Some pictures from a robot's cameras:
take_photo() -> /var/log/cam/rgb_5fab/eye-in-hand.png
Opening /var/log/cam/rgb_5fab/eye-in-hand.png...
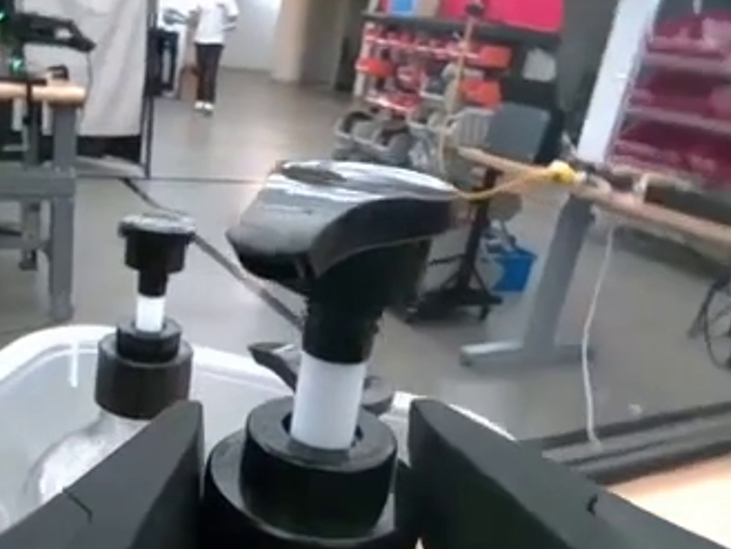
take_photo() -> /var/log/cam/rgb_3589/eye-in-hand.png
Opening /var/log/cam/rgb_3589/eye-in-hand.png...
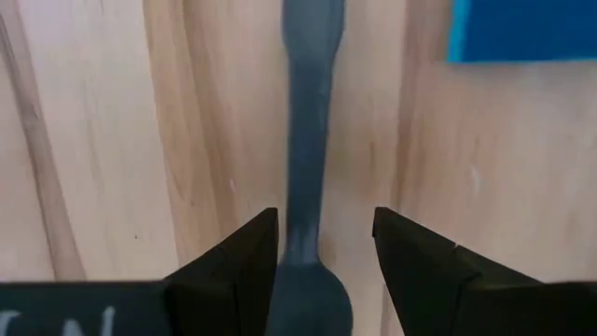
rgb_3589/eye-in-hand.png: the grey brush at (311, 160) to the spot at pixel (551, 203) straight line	11 centimeters
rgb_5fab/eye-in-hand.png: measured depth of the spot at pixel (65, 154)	235 centimeters
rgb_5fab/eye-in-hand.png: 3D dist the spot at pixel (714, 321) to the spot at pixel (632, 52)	376 centimeters
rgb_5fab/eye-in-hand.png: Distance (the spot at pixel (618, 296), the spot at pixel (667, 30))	210 centimeters
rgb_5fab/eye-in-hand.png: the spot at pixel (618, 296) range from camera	418 centimeters
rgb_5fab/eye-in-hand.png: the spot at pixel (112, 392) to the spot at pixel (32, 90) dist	222 centimeters
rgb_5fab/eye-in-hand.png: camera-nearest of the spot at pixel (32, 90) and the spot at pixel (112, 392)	the spot at pixel (112, 392)
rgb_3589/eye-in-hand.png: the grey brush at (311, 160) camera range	12 centimeters
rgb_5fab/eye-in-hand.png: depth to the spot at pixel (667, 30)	521 centimeters
